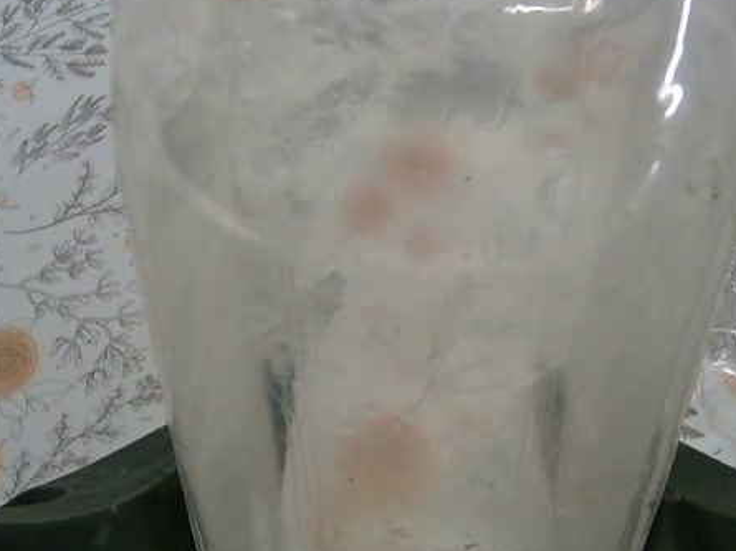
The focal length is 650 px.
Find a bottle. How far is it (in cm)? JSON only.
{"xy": [440, 136], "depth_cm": 30.1}
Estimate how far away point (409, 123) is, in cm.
30.3
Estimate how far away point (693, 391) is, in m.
0.344
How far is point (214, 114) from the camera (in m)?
0.316
